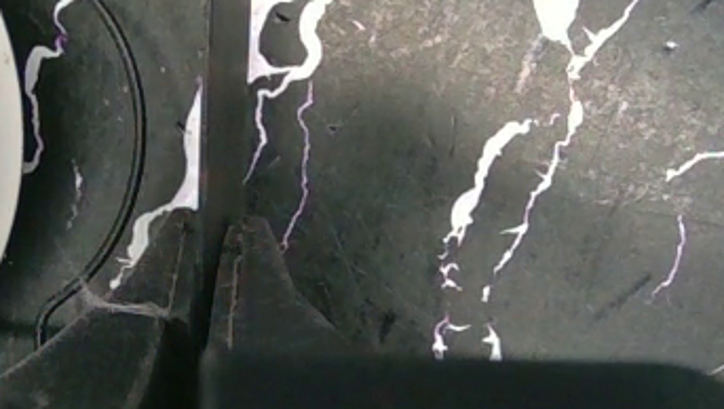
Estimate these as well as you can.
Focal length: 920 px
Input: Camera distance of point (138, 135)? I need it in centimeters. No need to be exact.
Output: Measured from the camera, point (138, 135) is 18 centimeters away.
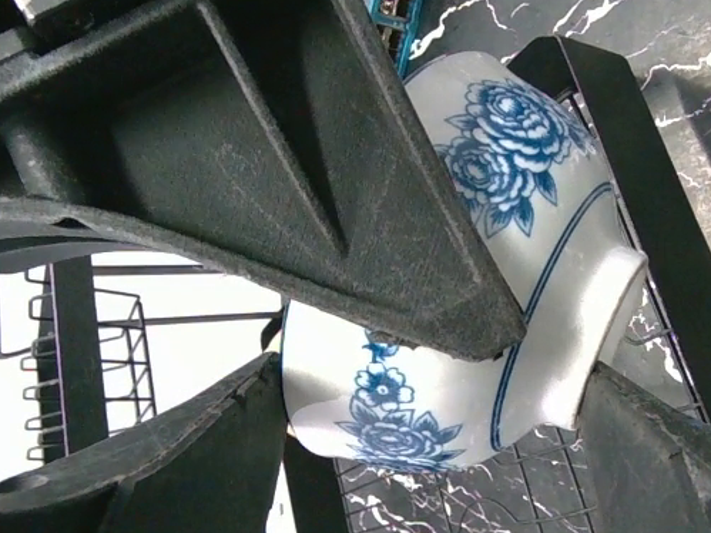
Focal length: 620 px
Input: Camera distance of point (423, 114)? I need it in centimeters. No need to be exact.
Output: Measured from the camera, point (423, 114) is 13 centimeters away.
